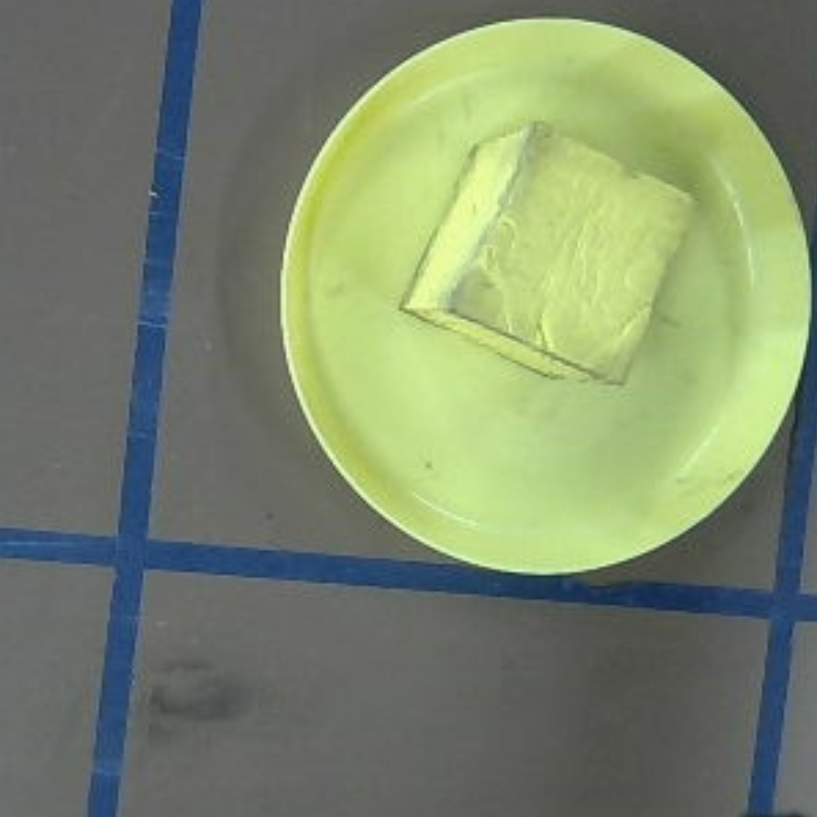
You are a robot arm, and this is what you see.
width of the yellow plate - 7.3 in.
